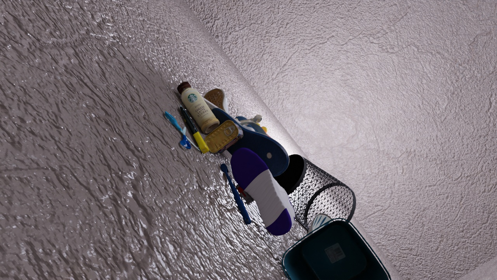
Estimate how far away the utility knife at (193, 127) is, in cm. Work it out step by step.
Opposite edges: (180, 106), (206, 152)
True size across the line of sight ≈ 13.9 cm
Apparent size = √((206 - 180)² + (152 - 106)²) = 53 px
Focal length ≈ 360 px
Distance = focal length · true size / apparent size = 360 · 13.9 / 53 = 94.4 cm
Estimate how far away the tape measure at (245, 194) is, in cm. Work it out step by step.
Opposite edges: (235, 186), (251, 203)
True size across the line of sight ≈ 6.2 cm
Apparent size = √((251 - 235)² + (203 - 186)²) = 23 px
Distance = focal length · true size / apparent size = 360 · 6.2 / 23 = 97.0 cm
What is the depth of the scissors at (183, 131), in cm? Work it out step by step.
Opposite edges: (165, 110), (190, 149)
True size across the line of sight ≈ 10.8 cm
Apparent size = √((190 - 165)² + (149 - 110)²) = 46 px
Distance = focal length · true size / apparent size = 360 · 10.8 / 46 = 84.5 cm
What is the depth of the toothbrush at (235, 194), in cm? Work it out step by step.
Opposite edges: (222, 163), (248, 224)
True size across the line of sight ≈ 16.5 cm
Apparent size = √((248 - 222)² + (224 - 163)²) = 66 px
Distance = focal length · true size / apparent size = 360 · 16.5 / 66 = 90.0 cm
